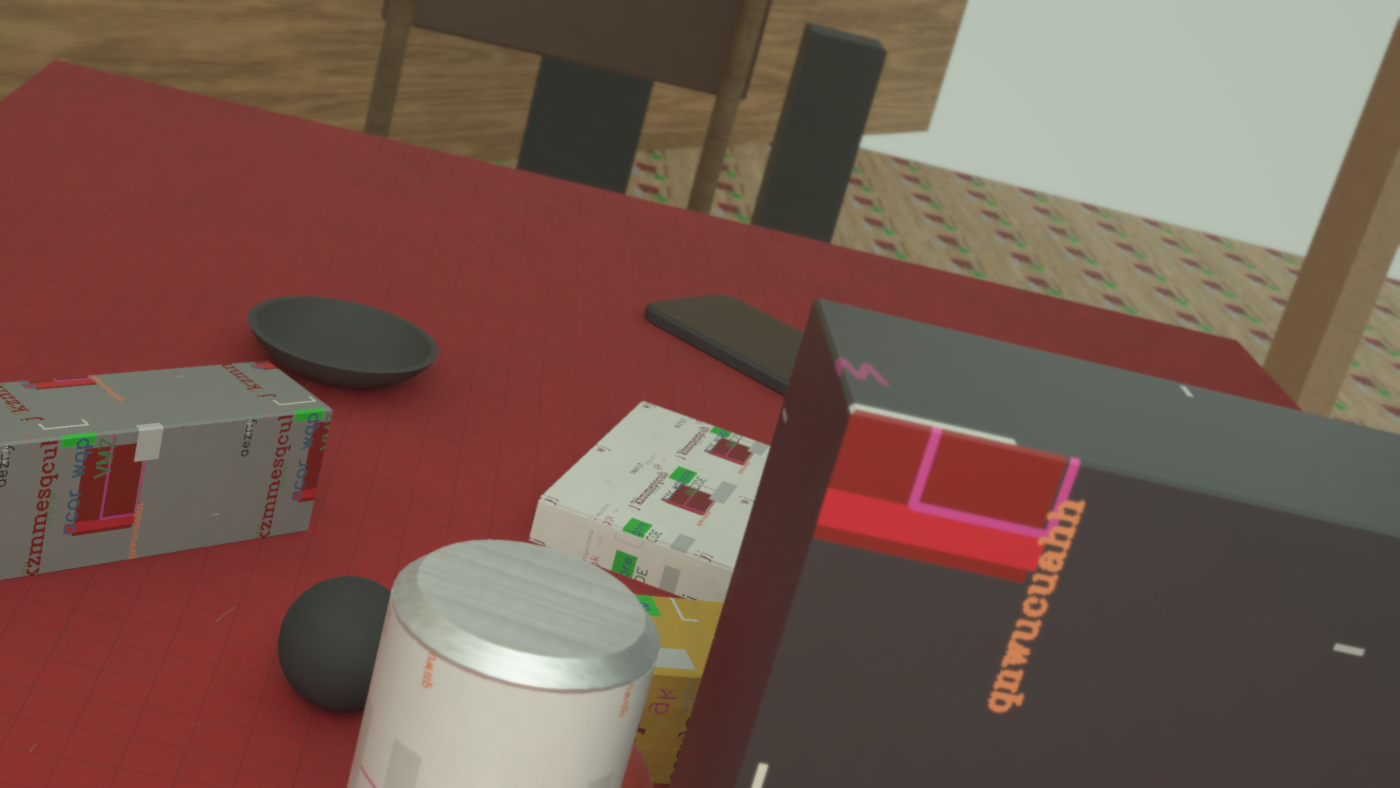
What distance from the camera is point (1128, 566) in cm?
33.6

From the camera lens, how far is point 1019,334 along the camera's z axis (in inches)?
43.61

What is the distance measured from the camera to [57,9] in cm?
305.3

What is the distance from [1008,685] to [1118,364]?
78.6cm

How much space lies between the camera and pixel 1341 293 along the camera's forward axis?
132.08 inches

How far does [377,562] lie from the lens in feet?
2.120

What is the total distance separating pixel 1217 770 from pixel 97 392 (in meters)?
0.387

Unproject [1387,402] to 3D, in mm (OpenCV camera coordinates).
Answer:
(1518, 19, 4161)

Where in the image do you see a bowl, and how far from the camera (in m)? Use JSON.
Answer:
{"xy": [341, 341], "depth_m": 0.812}

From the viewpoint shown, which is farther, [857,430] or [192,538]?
[192,538]

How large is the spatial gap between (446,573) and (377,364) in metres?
0.447

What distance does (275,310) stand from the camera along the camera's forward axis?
798 mm

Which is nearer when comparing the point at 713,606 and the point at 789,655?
the point at 789,655

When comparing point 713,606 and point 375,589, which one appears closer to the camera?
point 375,589

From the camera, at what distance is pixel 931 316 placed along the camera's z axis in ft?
3.593

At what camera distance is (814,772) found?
1.143ft

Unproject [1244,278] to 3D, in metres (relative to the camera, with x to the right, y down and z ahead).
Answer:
(1.426, -0.302, 4.936)

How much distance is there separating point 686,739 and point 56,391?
0.281 metres
